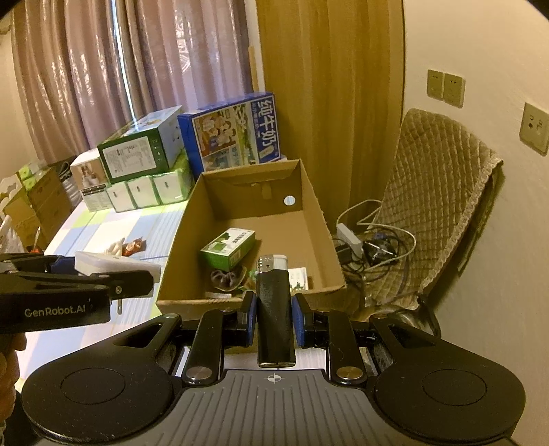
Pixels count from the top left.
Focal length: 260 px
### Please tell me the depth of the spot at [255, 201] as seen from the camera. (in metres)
0.559 metres

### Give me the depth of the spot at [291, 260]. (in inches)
18.8 inches

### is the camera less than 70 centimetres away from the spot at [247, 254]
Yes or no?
yes

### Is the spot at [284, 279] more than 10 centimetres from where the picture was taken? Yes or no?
yes

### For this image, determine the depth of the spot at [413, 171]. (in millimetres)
720 millimetres

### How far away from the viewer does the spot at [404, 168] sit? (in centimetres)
77.0 centimetres

